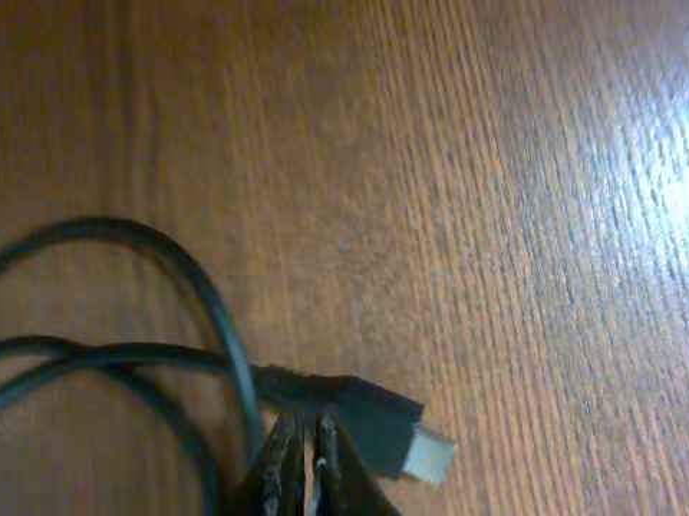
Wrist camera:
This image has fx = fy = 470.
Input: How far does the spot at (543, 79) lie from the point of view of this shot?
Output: 13.3 centimeters
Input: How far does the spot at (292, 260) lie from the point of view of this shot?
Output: 14.1 centimeters
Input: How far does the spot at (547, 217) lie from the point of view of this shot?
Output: 13.0 centimeters
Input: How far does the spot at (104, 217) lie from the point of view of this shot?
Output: 15.3 centimeters
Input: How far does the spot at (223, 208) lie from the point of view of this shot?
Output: 14.7 centimeters
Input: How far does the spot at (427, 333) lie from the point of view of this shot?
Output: 13.2 centimeters
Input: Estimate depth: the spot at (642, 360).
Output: 12.2 centimeters
